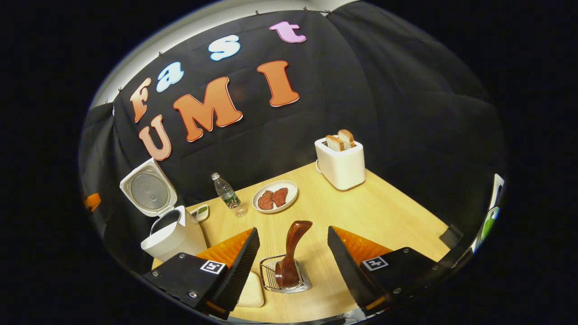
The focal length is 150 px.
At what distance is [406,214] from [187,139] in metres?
1.036

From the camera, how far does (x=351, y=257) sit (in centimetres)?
7.9

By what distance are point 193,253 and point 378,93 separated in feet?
3.808

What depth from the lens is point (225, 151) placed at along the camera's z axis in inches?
29.15

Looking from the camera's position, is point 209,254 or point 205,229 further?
point 205,229

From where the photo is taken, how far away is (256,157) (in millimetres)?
788

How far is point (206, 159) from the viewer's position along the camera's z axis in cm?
73.6

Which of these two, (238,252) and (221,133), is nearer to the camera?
(238,252)

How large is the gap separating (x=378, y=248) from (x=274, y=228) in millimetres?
401

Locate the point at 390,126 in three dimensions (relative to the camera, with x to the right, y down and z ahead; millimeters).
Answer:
(581, -261, 667)

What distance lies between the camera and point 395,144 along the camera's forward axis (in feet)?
2.240

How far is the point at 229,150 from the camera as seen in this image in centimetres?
74.3

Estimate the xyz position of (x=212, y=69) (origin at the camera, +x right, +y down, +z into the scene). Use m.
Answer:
(-0.422, -0.590, 0.524)

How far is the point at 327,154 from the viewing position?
0.480 m

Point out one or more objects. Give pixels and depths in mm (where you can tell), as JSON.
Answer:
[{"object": "pale block", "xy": [251, 291]}, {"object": "water bottle", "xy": [227, 194]}, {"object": "open rice cooker", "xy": [169, 225]}, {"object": "chopstick holder", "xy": [305, 283]}, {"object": "small dish", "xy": [200, 212], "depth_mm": 632}, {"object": "wooden spoon", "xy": [292, 253]}]

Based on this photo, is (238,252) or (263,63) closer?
(238,252)

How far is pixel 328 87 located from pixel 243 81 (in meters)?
0.457

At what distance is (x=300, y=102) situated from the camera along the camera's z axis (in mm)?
703
